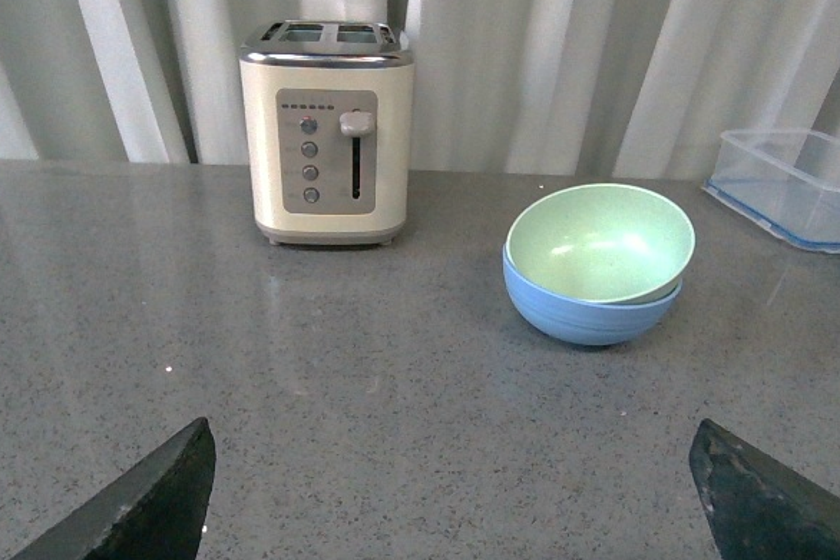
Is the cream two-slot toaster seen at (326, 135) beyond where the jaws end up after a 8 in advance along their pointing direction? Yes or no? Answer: yes
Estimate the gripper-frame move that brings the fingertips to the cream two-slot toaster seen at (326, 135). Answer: 2.6 in to the left / 1.5 in down / 16.7 in forward
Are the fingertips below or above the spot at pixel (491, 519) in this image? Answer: above
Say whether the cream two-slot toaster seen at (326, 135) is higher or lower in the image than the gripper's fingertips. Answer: higher
